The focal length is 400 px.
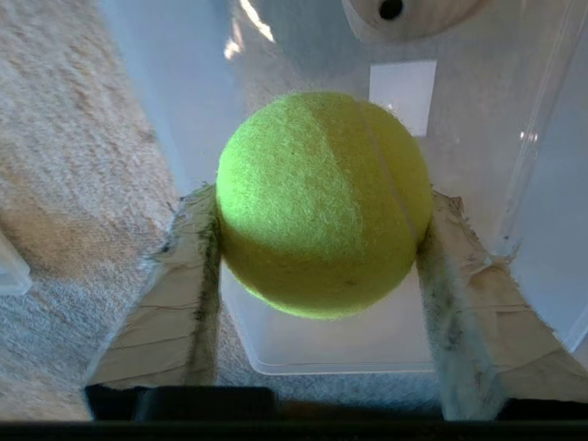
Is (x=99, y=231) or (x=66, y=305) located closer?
(x=99, y=231)

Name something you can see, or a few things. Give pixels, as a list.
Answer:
- tennis ball [323, 203]

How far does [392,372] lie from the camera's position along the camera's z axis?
15.00 inches

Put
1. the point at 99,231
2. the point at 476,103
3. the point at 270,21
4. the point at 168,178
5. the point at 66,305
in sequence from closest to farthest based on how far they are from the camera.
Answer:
1. the point at 270,21
2. the point at 476,103
3. the point at 168,178
4. the point at 99,231
5. the point at 66,305

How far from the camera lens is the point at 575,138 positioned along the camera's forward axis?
0.682 ft

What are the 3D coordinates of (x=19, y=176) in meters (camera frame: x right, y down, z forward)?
(-0.174, -0.028, 0.240)

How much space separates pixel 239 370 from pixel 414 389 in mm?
184

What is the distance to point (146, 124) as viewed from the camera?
0.212m

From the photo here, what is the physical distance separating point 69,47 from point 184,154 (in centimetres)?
7.6

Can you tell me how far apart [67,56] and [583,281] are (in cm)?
35.5

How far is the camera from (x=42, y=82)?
19.8 cm

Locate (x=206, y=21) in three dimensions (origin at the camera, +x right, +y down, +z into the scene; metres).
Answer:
(-0.040, -0.090, 0.176)

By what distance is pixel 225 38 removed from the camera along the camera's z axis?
18.0 centimetres

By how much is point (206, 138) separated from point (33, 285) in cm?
22.0

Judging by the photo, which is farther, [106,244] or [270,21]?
[106,244]

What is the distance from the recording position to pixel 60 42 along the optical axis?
0.184 meters

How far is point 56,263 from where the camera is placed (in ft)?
0.973

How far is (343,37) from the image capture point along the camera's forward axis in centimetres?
17.7
